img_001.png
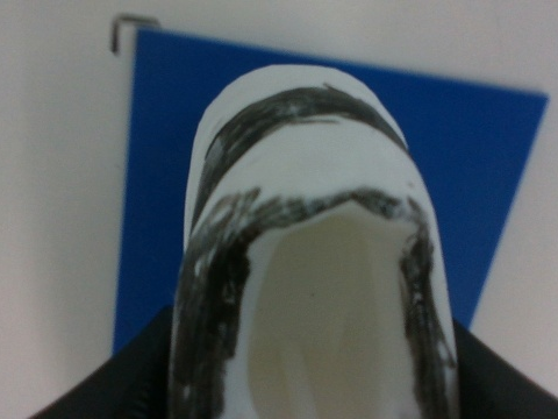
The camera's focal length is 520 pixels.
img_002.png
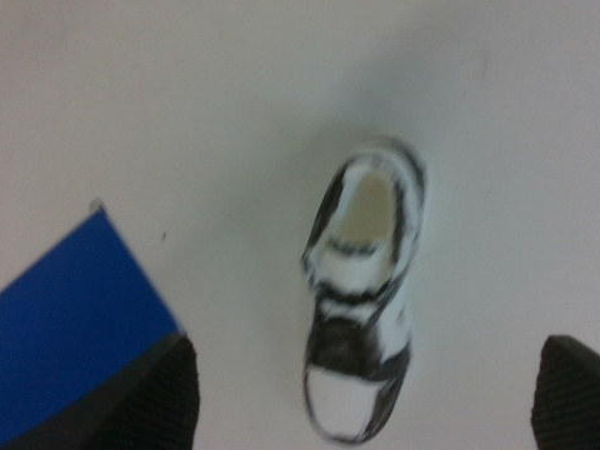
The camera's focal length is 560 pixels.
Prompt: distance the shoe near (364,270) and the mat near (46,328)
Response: About 0.249 metres.

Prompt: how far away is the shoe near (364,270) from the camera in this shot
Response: About 0.239 metres.

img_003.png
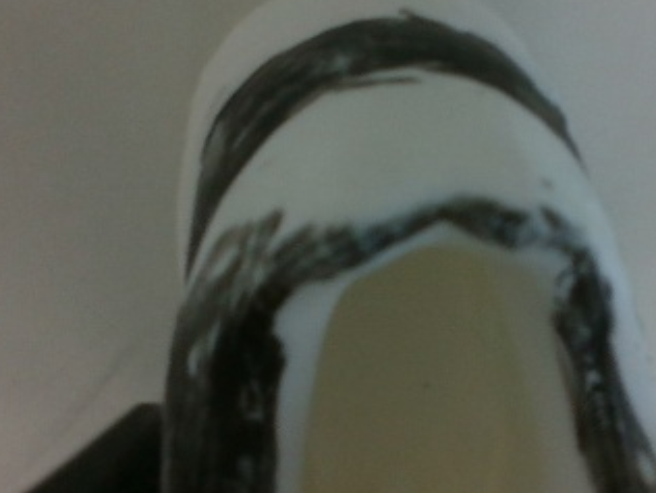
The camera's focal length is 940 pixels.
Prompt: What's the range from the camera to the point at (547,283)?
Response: About 0.072 metres.

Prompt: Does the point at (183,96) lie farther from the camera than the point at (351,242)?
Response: Yes.

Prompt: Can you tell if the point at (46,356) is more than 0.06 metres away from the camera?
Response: Yes.

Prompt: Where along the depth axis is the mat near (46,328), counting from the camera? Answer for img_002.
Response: About 0.385 metres.

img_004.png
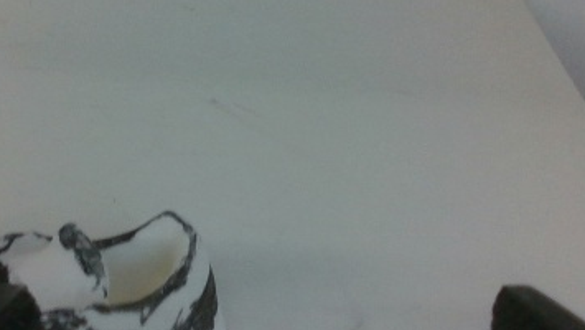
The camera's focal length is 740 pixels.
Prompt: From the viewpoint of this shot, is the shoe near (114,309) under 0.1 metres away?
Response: No.

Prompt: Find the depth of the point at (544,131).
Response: About 0.446 metres.

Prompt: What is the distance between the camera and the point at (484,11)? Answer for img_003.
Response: About 0.116 metres.

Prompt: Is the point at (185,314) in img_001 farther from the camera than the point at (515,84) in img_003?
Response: No.

